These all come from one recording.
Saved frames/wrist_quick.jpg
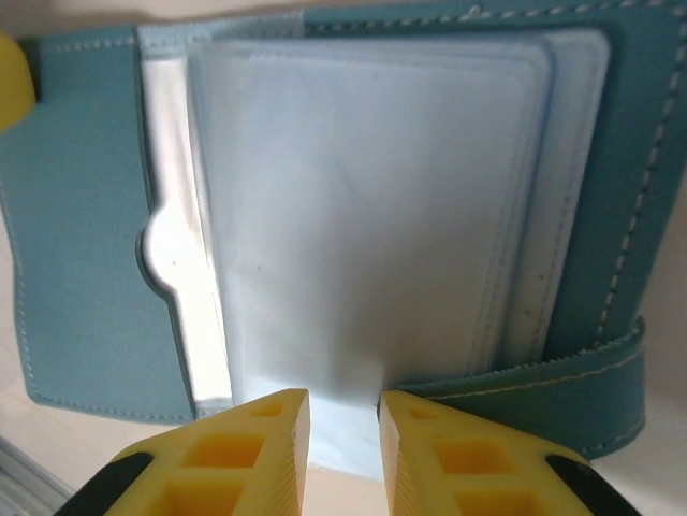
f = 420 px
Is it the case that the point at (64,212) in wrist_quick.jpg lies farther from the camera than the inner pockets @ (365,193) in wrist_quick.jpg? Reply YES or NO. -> YES
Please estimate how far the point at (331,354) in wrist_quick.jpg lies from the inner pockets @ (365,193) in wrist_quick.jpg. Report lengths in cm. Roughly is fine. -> 4 centimeters
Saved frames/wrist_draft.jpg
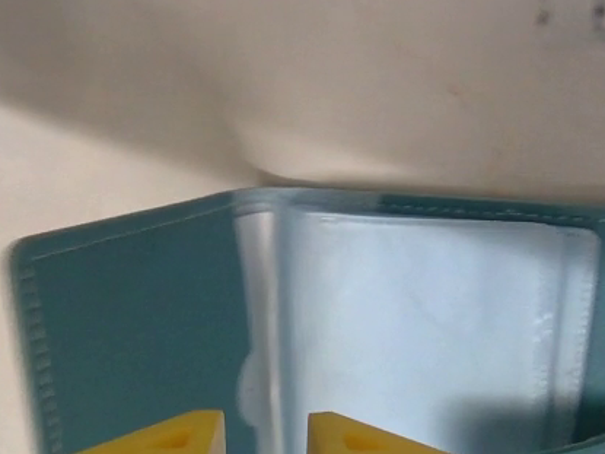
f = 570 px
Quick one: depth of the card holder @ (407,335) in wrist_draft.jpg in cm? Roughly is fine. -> 14 centimeters
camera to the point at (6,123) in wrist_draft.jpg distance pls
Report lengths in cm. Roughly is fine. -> 17 centimeters
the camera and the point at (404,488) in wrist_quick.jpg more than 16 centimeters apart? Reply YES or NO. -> NO
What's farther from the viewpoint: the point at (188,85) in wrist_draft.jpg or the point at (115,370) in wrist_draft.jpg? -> The point at (188,85) in wrist_draft.jpg
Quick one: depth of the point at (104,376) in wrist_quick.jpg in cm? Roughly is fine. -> 12 centimeters
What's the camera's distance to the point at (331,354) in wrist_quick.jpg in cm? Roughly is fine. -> 9 centimeters
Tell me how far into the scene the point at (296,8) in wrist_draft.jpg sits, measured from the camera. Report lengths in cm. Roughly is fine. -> 14 centimeters
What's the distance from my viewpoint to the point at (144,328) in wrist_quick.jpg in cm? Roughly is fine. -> 11 centimeters
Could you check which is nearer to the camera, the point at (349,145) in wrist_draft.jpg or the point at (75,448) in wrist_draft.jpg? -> The point at (75,448) in wrist_draft.jpg
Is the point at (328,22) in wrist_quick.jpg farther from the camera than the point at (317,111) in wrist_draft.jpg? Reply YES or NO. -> NO
